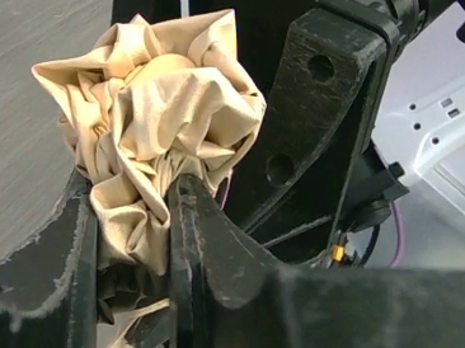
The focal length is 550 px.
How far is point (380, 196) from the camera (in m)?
0.47
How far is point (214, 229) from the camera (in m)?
0.10
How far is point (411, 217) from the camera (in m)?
0.70
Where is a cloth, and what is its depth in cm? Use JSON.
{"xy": [158, 97], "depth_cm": 12.5}
